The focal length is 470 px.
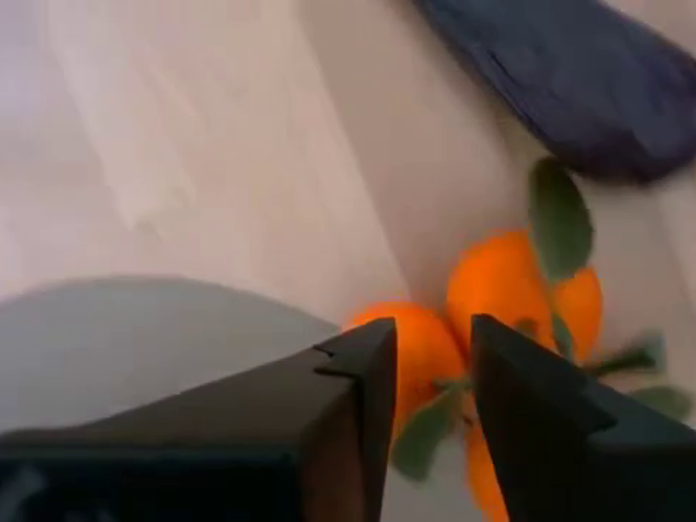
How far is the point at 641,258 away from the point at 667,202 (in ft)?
0.062

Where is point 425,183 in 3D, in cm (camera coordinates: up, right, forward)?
(2.6, 2.6, 15.6)

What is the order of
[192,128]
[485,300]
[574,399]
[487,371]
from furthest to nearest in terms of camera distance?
1. [192,128]
2. [485,300]
3. [487,371]
4. [574,399]

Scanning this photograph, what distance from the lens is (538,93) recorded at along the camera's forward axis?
0.117m

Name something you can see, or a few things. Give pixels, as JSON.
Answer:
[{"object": "tangerines", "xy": [505, 313]}]

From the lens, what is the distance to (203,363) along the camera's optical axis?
0.583 ft

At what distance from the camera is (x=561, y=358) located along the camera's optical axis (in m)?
0.079

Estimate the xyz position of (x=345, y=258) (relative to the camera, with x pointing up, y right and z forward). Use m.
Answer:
(0.001, 0.000, 0.164)

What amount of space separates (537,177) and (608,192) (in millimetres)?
23

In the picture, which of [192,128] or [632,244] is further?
[192,128]

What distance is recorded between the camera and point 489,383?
9.2cm

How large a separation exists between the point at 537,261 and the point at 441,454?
0.071 m

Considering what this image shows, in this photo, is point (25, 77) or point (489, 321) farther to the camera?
point (25, 77)

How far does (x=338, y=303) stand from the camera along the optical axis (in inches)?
6.49

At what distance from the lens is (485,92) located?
0.150 metres

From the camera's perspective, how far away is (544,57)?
11.5cm

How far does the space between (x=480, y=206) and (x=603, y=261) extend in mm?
42

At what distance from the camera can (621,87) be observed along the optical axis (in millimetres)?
109
